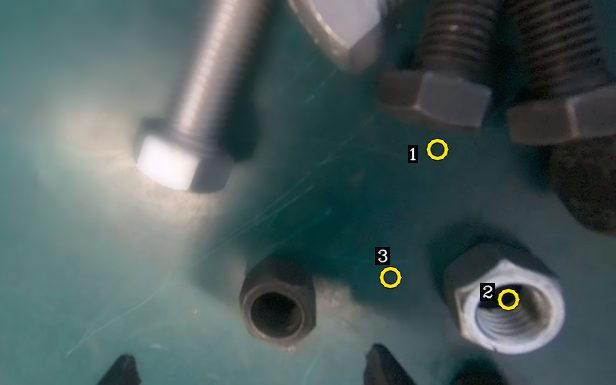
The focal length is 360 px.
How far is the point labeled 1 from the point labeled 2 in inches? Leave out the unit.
1.7

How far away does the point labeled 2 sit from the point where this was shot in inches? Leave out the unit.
4.5

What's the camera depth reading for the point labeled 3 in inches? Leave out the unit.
4.5

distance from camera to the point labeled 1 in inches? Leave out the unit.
4.1

